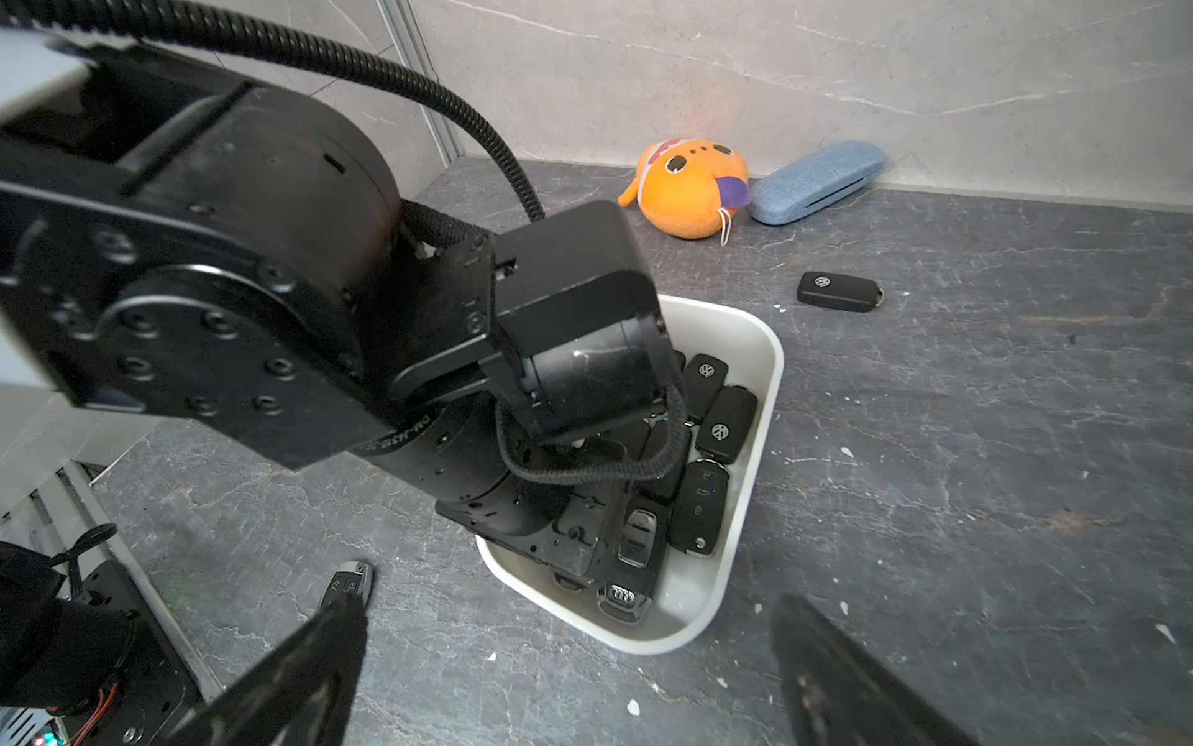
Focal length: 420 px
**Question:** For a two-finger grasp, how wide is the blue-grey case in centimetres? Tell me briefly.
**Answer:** About 5.7 cm.

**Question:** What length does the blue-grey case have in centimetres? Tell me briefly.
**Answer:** 16.0 cm end to end.

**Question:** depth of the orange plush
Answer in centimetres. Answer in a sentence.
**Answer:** It's 43.5 cm away.

